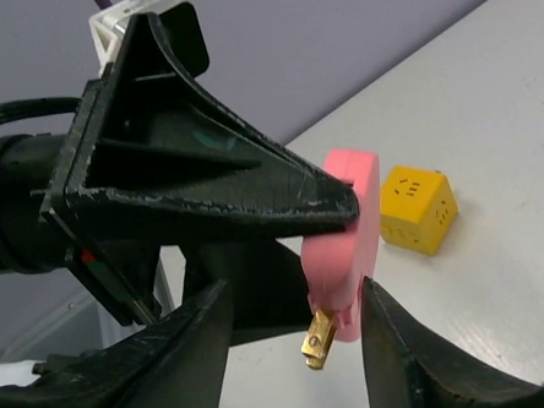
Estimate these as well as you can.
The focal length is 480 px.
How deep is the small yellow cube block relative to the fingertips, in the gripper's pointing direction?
About 21.8 cm
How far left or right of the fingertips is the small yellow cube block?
10.3 cm to the right
